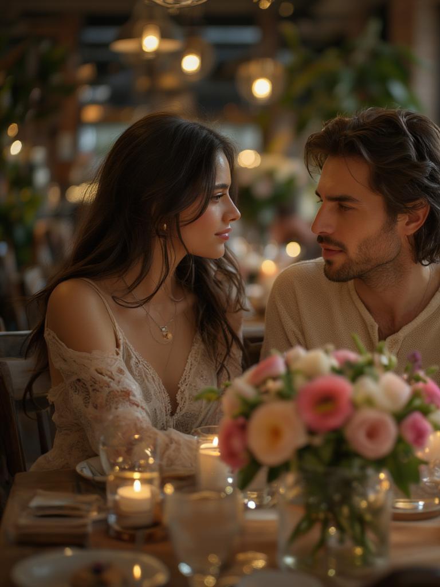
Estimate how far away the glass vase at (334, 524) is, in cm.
111.7
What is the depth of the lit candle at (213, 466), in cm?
135.8
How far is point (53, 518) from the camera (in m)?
1.315
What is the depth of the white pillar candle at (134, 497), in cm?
129.5
